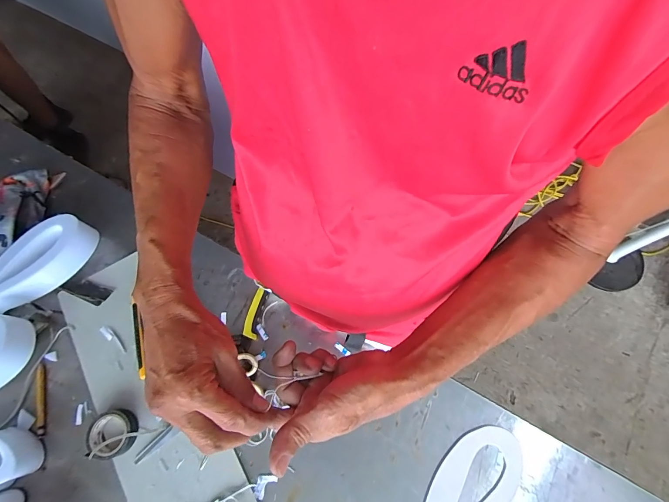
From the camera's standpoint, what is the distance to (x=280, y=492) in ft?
1.396

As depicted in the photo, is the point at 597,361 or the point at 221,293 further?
the point at 597,361

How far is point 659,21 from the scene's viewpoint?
128 millimetres

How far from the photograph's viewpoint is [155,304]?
0.275 meters

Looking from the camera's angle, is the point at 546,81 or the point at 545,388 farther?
the point at 545,388

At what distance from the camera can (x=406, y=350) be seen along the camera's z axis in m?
0.304

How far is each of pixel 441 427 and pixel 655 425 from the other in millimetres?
1198

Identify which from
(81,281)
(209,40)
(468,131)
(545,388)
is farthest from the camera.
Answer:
(545,388)

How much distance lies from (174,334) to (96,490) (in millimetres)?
345

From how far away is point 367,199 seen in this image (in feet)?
0.877

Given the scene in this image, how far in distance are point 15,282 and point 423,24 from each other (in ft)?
1.950

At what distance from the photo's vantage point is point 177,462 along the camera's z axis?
0.436m

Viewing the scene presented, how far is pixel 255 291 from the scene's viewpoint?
517mm

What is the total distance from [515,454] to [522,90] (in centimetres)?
45.8

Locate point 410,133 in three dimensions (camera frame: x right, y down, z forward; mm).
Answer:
(45, -70, 201)

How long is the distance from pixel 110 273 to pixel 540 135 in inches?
23.14

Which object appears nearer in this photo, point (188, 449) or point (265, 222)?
point (265, 222)

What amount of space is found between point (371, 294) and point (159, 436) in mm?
363

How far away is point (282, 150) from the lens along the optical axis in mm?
269

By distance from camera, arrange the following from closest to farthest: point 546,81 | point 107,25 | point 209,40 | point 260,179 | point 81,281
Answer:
point 546,81
point 209,40
point 260,179
point 81,281
point 107,25

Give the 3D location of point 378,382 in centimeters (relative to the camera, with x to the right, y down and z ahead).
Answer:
(3.6, 10.6, 27.1)

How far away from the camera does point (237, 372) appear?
28.8 cm

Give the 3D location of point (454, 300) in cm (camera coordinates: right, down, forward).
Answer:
(11.6, 4.8, 32.5)
